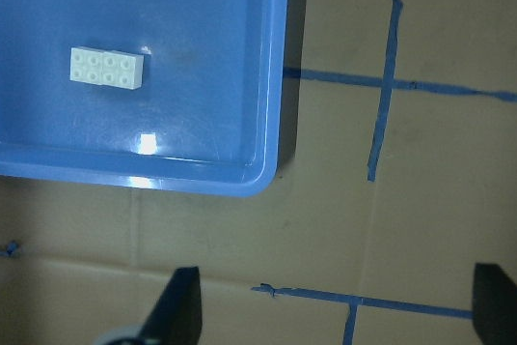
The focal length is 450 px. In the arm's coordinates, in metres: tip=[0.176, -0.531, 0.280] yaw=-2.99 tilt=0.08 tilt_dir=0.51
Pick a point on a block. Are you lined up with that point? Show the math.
Block: pixel (85, 60)
Where the gripper would land: (335, 130)
Error right in the image ≈ -0.239 m
Error up in the image ≈ 0.075 m
Image right, in the arm's axes = (cos(yaw), sin(yaw)) = (cos(-2.99), sin(-2.99)) = (-0.989, -0.151)
Image up, in the arm's axes = (-sin(yaw), cos(yaw)) = (0.151, -0.989)
Move = error right × image right + error up × image up = -0.239 × (-0.989, -0.151) + 0.075 × (0.151, -0.989) = (0.248, -0.038) m
New position = tip + move = (0.176, -0.531) + (0.248, -0.038) = (0.424, -0.569) m
Distance to move = √(0.248² + (-0.038)²) = 0.251 m
Lined up (within 0.02 m)? 0.251 ≥ 0.02, so no
